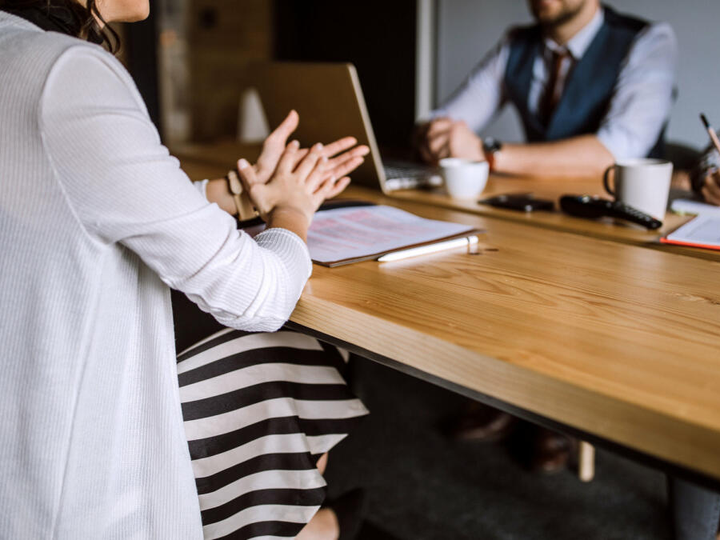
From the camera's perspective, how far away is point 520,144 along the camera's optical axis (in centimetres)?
161

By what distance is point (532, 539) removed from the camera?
4.53 feet

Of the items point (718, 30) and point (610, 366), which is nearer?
point (610, 366)

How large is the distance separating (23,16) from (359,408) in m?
0.68

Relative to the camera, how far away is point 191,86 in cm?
508

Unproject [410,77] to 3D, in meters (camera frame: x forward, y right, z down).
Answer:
(3.48, 0.27, -1.03)

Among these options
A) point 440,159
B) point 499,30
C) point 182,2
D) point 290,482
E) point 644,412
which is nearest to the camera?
point 644,412

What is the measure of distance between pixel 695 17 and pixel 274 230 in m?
2.44

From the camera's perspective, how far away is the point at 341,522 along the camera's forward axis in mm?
1235

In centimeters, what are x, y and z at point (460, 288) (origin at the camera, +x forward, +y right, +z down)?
(78, 12, 2)

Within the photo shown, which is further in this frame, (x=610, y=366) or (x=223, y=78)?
(x=223, y=78)

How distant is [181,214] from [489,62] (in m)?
1.76

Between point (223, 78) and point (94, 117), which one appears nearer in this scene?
point (94, 117)

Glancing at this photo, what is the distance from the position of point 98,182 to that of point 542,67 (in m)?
1.74

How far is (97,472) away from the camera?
0.74 metres

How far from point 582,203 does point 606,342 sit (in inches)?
22.6

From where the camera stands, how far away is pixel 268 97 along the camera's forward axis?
1613 millimetres

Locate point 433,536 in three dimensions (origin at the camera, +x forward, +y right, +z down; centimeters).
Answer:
(141, 16, 58)

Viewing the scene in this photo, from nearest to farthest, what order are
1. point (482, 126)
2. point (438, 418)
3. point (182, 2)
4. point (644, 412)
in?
1. point (644, 412)
2. point (438, 418)
3. point (482, 126)
4. point (182, 2)

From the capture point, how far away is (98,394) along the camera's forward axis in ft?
2.38

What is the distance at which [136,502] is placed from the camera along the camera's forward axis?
2.54 ft

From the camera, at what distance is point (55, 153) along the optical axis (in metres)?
0.62

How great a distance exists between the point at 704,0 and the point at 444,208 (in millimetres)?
1986
